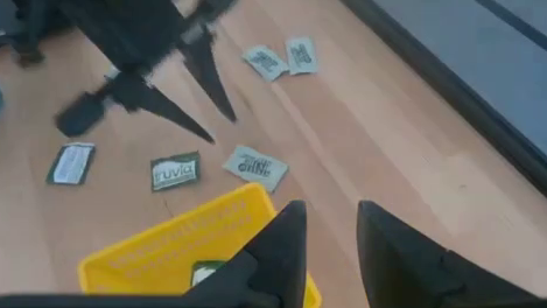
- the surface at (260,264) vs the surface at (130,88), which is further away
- the surface at (130,88)
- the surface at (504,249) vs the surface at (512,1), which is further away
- the surface at (512,1)
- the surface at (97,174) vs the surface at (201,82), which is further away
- the surface at (97,174)
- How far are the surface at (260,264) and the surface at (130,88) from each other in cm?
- 26.4 cm
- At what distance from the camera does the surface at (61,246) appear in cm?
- 35.7 cm
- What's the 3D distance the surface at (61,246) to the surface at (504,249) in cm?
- 40.5 cm
